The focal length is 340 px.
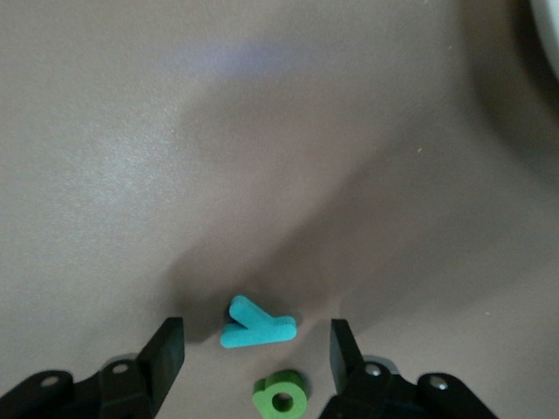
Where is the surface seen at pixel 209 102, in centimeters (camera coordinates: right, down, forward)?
(-3.0, -4.4, 13.8)

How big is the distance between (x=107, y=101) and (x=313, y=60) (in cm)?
8.5

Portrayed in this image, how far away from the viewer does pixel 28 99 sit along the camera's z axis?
0.14 meters

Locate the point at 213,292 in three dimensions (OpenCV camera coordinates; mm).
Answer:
(-31, 38, 156)

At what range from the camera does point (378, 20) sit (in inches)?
5.24

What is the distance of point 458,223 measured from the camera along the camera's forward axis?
15.3 cm

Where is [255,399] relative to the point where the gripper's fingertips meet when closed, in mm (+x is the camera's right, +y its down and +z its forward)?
(-2, 33, 1)

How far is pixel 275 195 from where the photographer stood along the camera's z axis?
14.7 cm

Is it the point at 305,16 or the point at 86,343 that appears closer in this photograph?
the point at 305,16

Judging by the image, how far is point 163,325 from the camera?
14.4 centimetres

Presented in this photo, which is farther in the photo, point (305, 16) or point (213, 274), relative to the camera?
point (213, 274)

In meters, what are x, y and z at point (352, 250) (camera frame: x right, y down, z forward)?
(0.032, 0.018, 0.154)

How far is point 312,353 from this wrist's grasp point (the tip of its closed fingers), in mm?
28

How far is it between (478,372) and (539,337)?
0.04 metres

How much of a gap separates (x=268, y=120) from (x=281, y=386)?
124 millimetres

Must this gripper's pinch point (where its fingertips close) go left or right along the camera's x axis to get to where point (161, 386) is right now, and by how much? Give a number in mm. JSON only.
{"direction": "left", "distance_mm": 35}

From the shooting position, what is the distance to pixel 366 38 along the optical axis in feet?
0.44

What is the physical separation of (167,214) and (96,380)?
67mm

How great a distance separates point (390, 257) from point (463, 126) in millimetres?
65

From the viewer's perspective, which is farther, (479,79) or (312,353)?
(312,353)

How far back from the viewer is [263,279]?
0.510 feet

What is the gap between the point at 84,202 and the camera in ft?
0.47

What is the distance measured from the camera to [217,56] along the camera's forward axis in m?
0.13

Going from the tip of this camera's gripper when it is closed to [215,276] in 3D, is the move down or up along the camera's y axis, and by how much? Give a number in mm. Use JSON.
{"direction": "up", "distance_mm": 30}

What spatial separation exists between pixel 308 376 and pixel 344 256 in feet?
0.21
